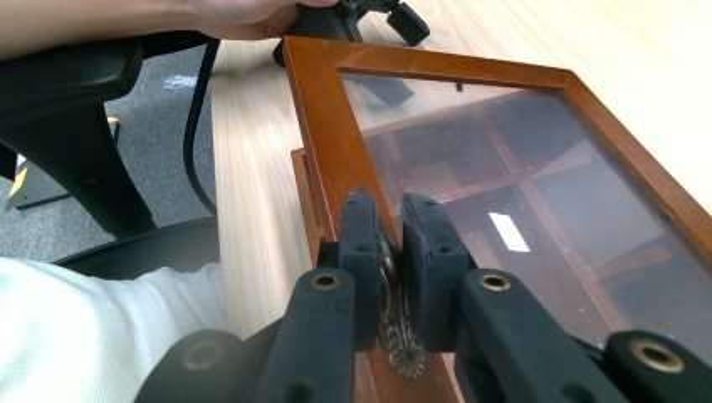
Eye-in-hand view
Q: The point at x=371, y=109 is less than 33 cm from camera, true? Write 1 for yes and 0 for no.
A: 1
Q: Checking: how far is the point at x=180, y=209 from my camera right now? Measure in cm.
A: approx. 110.6 cm
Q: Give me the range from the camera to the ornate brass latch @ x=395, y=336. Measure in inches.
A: approx. 3.6 in
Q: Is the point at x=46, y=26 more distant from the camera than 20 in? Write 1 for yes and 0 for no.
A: 0
